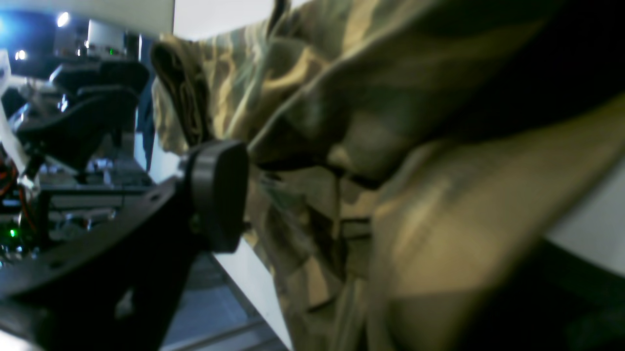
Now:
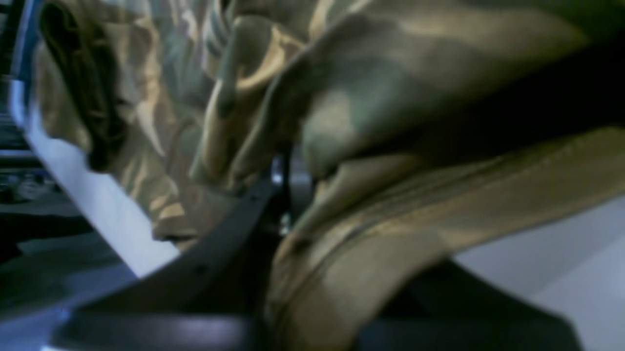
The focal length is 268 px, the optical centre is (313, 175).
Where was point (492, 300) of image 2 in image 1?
on the gripper
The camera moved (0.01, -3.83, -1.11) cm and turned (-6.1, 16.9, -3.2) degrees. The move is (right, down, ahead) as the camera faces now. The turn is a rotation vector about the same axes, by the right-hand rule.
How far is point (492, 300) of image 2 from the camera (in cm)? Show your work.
Match in image 1: it moves with the camera, so can't triangulate
Depth by eye ≈ 5.1 cm
